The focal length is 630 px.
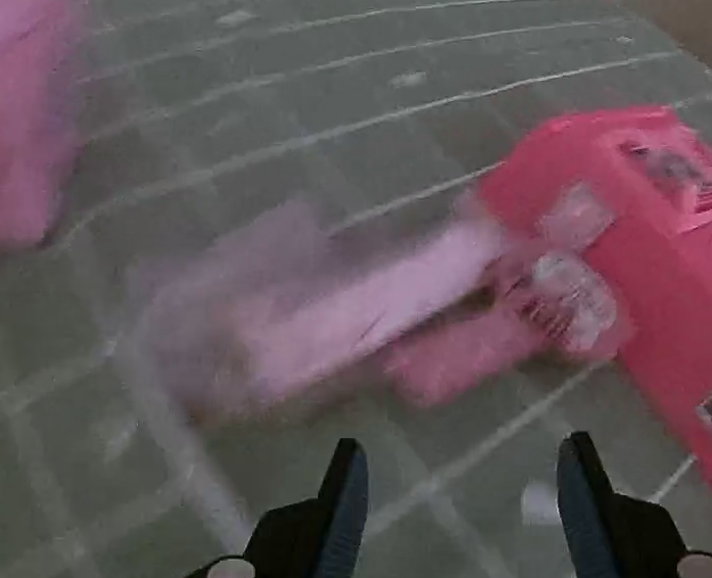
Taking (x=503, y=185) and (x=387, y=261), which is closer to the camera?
(x=387, y=261)

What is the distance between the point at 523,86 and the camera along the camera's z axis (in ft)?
1.04

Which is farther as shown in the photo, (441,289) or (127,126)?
(127,126)

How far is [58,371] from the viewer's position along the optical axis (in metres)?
0.17

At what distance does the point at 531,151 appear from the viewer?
23.8cm

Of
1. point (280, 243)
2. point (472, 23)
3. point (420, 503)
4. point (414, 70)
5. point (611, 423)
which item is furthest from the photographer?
point (472, 23)

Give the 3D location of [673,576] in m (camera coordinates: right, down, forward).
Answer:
(0.041, 0.038, 0.069)

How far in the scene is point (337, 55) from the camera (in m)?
0.31

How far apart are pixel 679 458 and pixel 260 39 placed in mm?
273

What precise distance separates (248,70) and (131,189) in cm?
9.5

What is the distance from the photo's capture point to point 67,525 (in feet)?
0.48

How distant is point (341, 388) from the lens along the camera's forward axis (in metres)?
0.18

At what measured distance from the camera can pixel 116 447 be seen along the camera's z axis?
0.532ft

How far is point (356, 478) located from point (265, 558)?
29 millimetres

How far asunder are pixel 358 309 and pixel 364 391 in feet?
0.08

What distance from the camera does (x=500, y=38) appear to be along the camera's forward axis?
35.2 centimetres

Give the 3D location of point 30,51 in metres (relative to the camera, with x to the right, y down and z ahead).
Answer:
(-0.092, -0.064, 0.148)
